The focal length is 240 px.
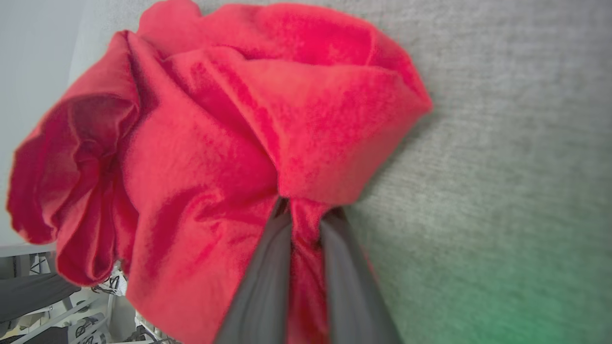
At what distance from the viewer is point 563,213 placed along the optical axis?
50 millimetres

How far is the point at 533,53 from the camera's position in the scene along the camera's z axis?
5.1cm

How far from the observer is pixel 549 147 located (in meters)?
0.05

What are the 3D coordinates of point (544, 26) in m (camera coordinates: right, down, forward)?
(0.054, -0.032, 0.049)

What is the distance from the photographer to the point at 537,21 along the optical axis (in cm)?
5.0

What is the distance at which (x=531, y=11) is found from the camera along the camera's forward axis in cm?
5.0

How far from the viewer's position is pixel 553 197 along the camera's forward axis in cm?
5.1

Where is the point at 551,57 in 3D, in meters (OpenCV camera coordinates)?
(0.055, -0.025, 0.049)

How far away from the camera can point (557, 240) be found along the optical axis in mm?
51

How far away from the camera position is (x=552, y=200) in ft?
0.17

